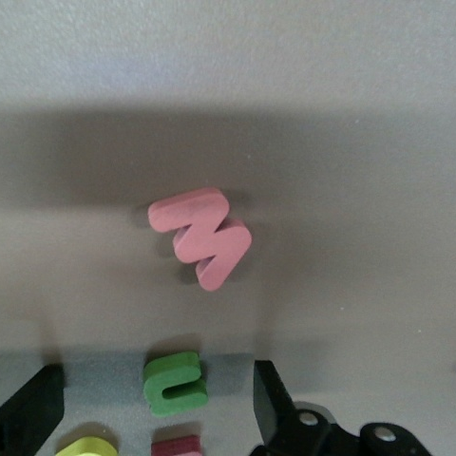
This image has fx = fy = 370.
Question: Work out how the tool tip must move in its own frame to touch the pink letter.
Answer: About 1.7 centimeters to the right, 6.4 centimeters up and 3.8 centimeters back.

